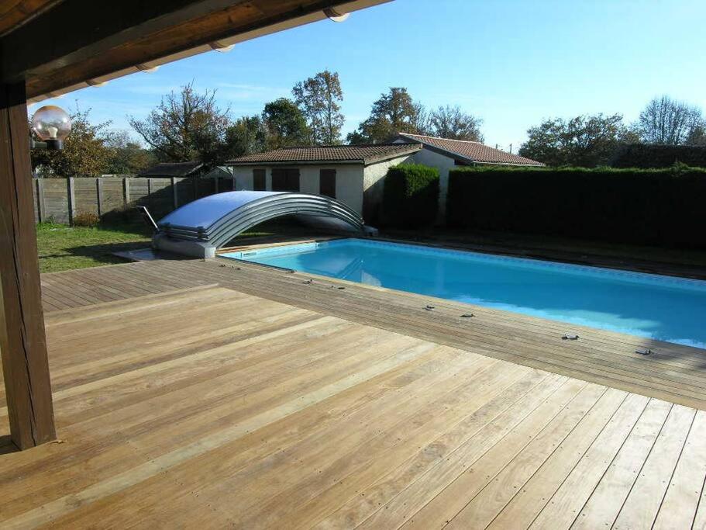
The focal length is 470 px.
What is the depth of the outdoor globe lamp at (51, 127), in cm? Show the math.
Edges: (51, 105), (51, 149)
Actual span ≈ 25.0 cm
Span in the image = 149 - 105 = 44 px
Depth = focal length · actual span / span in the image = 470 · 25.0 / 44 = 267.0 cm
